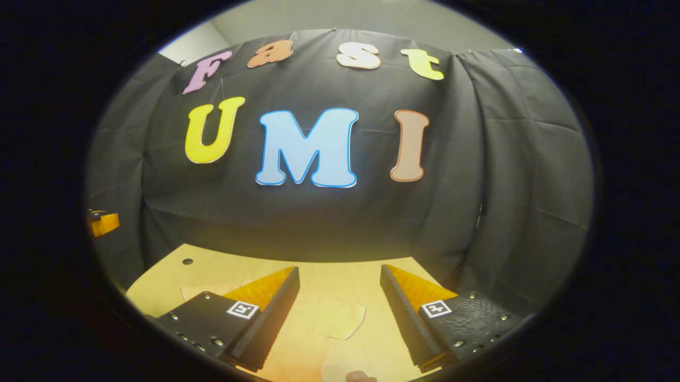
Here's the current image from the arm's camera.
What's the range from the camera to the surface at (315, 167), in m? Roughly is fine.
0.65 m

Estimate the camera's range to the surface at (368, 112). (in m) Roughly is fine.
0.63 m

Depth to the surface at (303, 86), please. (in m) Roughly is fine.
0.60 m

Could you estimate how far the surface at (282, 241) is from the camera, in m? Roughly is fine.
0.68 m

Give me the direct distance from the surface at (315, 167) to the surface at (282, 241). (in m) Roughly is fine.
0.38 m

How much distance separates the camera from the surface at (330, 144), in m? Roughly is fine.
0.64 m

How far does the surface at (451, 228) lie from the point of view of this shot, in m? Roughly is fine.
0.65 m

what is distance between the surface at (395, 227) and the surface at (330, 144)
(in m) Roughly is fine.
0.48 m

